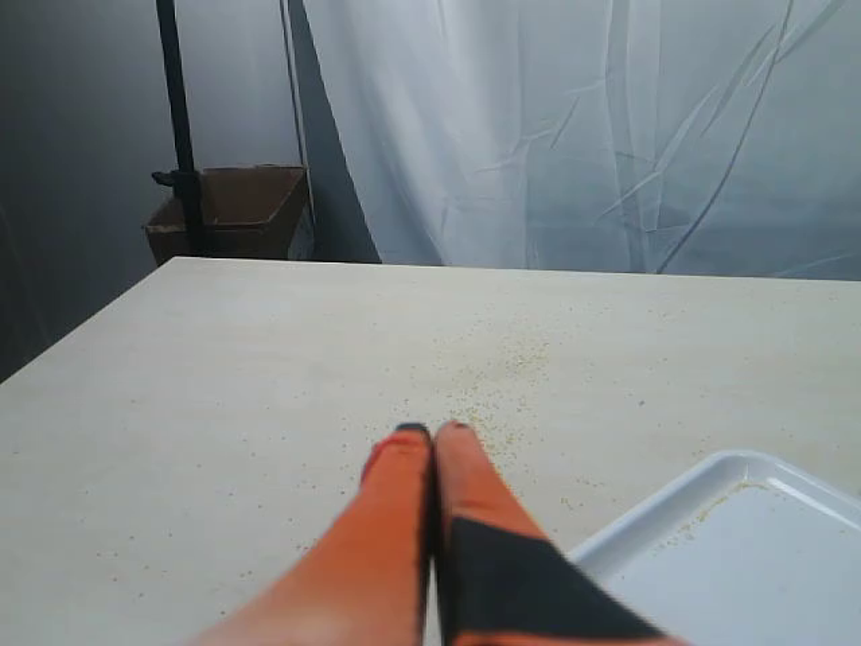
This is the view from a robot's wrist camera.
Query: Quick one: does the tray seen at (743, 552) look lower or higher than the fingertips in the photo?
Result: Lower
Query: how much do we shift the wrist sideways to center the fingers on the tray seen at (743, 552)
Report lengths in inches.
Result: Right: 6.4 inches
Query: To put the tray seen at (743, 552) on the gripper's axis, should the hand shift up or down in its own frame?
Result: Down
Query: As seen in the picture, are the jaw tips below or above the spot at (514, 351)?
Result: Below
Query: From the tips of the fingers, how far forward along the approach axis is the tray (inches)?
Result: Approx. 7.0 inches
